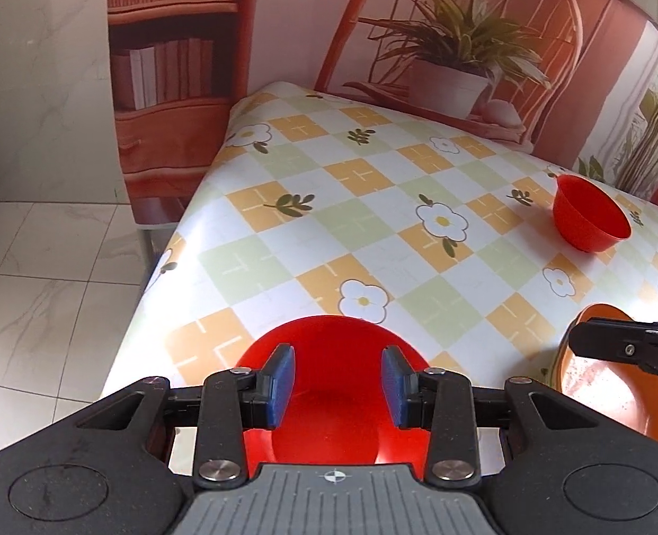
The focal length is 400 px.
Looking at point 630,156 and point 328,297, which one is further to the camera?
point 630,156

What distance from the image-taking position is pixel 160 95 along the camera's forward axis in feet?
1.778

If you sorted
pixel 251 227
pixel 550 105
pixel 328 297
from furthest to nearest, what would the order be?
pixel 550 105, pixel 251 227, pixel 328 297

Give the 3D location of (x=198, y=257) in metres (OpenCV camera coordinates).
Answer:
(-0.103, -0.007, 0.302)

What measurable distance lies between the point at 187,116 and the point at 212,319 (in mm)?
451

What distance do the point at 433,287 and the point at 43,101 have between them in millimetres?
1018

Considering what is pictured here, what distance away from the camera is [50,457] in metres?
0.054

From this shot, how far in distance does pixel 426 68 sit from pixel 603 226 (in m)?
0.368

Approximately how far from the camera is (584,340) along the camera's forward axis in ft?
0.600

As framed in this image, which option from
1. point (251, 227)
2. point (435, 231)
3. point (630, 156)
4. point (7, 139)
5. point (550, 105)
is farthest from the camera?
point (7, 139)

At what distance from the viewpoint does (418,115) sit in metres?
0.634

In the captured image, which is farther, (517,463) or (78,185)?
(78,185)

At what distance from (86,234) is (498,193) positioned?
99.6cm

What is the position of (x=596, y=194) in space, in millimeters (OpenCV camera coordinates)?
(356, -95, 435)

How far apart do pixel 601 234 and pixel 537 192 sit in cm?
13.6

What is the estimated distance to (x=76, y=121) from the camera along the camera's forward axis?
808 millimetres

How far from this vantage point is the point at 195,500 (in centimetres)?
5.2

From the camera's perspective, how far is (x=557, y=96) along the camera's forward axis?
1.955 feet

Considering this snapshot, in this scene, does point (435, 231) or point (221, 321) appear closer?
point (221, 321)

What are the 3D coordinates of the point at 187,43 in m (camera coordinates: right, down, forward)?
(-0.211, -0.330, 0.492)

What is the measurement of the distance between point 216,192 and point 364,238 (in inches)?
5.66

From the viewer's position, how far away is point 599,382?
277 mm

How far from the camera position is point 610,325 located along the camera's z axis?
0.169 meters
